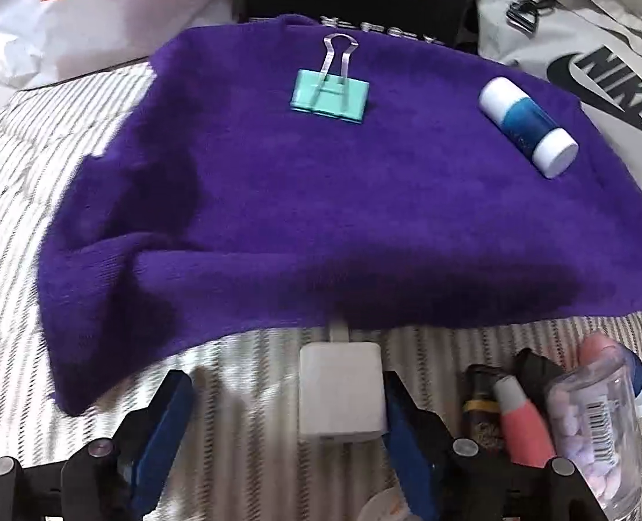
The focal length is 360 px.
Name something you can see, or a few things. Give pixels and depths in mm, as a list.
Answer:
- purple cloth [346,209]: 165 mm
- blue-and-white bottle [527,127]: 202 mm
- white charger block [341,400]: 101 mm
- teal binder clip [330,93]: 199 mm
- pink tube [523,429]: 103 mm

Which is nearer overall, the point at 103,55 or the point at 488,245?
the point at 488,245

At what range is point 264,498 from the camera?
0.321 ft

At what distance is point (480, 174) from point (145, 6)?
0.858ft

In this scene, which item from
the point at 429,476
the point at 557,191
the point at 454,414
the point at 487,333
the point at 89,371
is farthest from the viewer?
the point at 557,191

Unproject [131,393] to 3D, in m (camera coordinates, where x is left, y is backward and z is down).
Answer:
(0.069, -0.110, 0.048)

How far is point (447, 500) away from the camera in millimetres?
62

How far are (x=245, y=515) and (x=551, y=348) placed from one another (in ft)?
0.498

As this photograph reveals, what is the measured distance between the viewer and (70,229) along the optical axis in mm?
93

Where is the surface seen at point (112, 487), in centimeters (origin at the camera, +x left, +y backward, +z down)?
(4.6, -5.8, 5.0)

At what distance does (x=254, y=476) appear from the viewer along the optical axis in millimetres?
102

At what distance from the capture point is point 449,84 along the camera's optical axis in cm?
24.6

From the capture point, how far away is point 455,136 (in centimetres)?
21.4

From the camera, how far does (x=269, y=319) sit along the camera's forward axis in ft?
0.400

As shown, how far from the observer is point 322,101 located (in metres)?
0.200

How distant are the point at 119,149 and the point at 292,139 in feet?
0.307

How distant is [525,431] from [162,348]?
0.136 metres

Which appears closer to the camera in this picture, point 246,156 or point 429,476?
point 429,476
